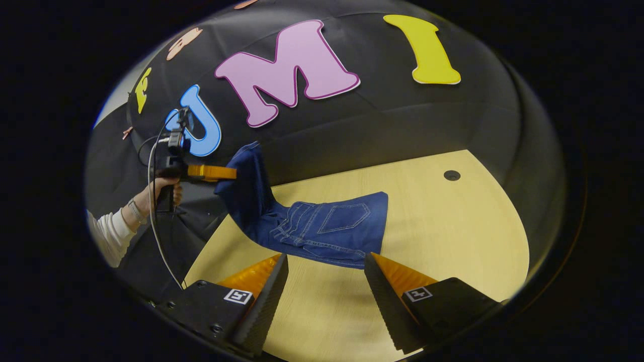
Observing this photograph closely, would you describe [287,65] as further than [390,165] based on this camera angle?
No

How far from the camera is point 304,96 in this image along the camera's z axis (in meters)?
0.384

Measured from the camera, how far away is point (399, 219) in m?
0.346

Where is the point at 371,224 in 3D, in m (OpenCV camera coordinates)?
(0.110, 0.101, 0.341)

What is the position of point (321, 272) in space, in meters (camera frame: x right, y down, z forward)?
(-0.003, 0.217, 0.303)

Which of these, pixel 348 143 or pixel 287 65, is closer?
pixel 287 65

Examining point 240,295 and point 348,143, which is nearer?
point 240,295

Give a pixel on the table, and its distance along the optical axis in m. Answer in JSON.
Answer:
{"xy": [453, 236], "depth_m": 0.243}

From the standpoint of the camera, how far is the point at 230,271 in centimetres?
39.6

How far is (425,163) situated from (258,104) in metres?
0.585

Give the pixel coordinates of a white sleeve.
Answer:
(108, 234)

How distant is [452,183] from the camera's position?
351 millimetres

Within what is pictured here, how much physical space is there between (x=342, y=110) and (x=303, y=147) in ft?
0.632

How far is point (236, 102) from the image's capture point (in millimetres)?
399

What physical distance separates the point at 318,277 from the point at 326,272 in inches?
0.88

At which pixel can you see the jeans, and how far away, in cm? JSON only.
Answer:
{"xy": [322, 226], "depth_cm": 40.9}

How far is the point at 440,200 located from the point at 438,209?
3.4 centimetres

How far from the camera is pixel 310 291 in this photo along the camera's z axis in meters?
0.269

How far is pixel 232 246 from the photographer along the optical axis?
1.645 feet

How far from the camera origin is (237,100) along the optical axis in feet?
1.299
